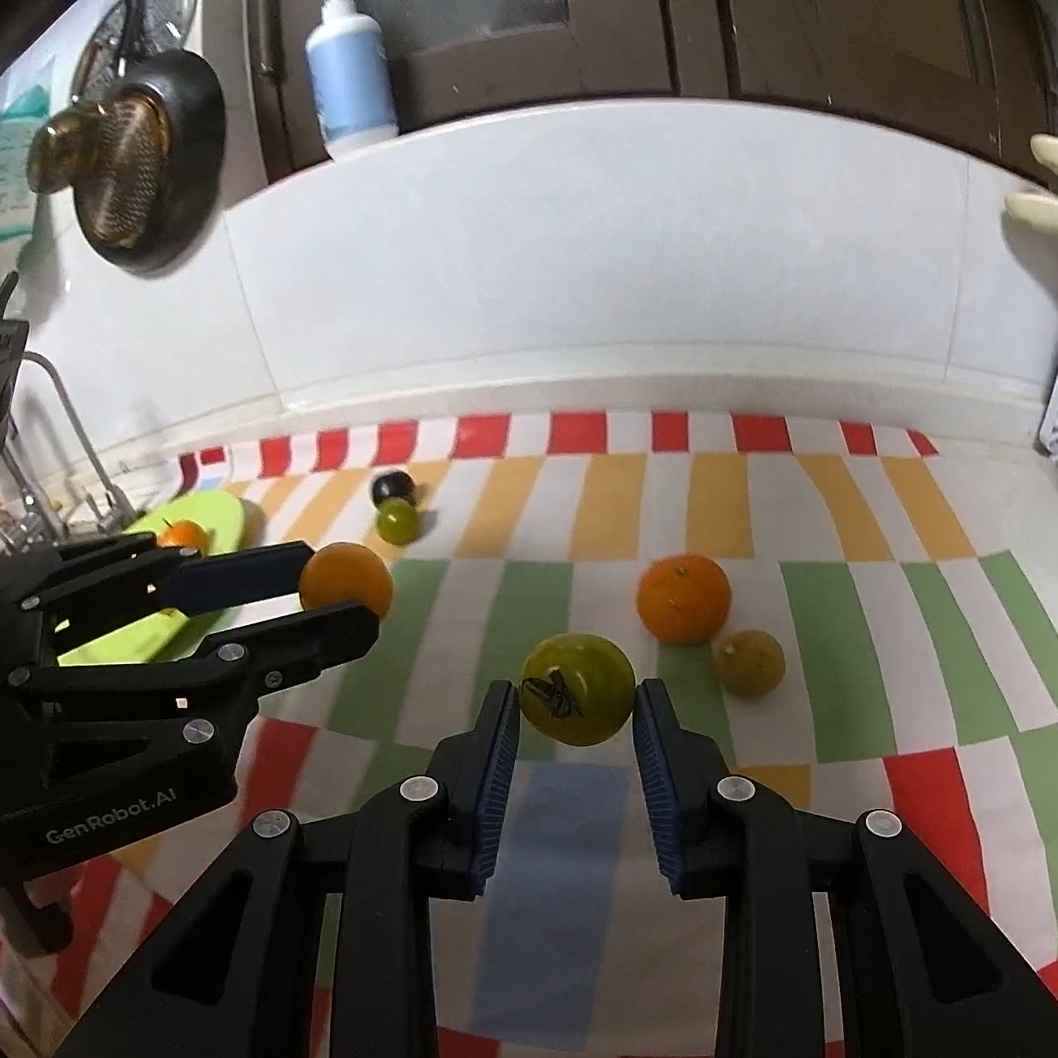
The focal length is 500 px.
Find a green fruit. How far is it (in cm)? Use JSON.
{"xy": [574, 684], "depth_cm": 11.2}
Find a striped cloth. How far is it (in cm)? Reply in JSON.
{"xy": [932, 692], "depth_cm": 17.9}
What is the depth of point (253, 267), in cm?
30.4
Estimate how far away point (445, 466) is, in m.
0.359
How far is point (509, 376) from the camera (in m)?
0.366
